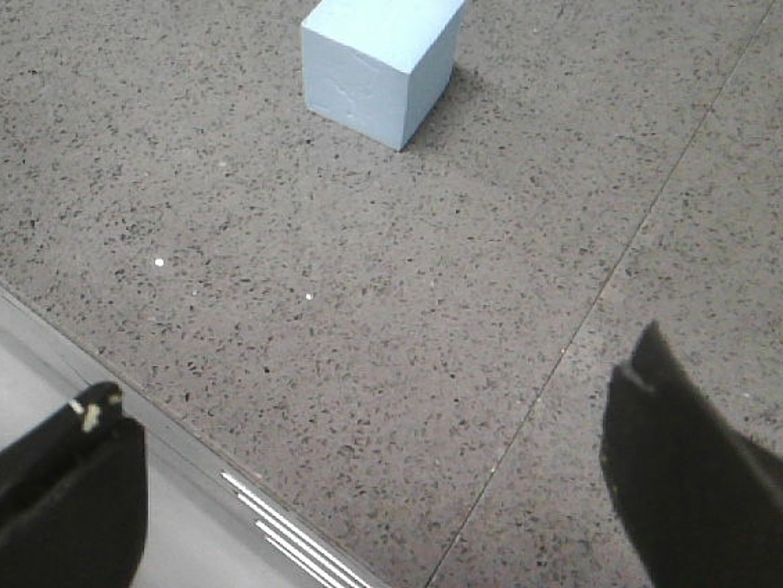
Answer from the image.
Q: How should I move — left/right, up/down — so the gripper aims at the block seen at (379,39) in centimetres? Round it. Spell it out.
A: right one centimetre, up five centimetres
Q: How far forward until the jaws are level with the block seen at (379,39) in centimetres? Round it. Spell it out.
A: twenty-four centimetres
